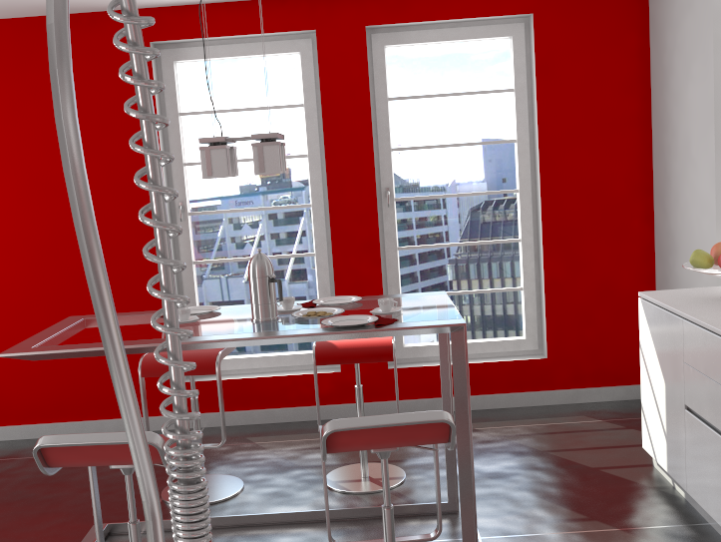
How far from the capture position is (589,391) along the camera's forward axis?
557 centimetres

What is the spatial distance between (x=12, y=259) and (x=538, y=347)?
11.0ft

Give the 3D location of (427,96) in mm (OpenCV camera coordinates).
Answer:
(412, -1077, 5482)

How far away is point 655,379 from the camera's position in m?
4.13

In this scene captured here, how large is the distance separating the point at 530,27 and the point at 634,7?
616mm

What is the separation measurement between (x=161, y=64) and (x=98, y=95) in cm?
43

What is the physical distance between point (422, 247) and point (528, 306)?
774mm

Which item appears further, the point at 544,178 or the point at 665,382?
the point at 544,178

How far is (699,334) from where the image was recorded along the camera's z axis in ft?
11.6

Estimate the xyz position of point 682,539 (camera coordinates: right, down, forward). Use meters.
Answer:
(1.30, 1.08, 3.57)

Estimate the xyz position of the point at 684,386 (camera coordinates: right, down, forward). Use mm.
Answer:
(1372, 490, 3754)

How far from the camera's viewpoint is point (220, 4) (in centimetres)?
530

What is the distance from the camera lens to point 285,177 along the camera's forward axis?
18.2 ft

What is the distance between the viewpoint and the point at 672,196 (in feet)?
16.8

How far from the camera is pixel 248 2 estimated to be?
5297 millimetres

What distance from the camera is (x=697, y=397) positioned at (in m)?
3.61

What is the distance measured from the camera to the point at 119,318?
12.5ft

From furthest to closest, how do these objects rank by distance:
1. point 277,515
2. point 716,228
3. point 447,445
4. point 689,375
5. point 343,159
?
1. point 343,159
2. point 716,228
3. point 277,515
4. point 689,375
5. point 447,445

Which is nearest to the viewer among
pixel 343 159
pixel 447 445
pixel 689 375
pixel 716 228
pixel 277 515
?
pixel 447 445

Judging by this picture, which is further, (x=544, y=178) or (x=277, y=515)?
(x=544, y=178)

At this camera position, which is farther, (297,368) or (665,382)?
(297,368)

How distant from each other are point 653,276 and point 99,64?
3633mm

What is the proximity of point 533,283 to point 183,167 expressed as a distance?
2.32 metres
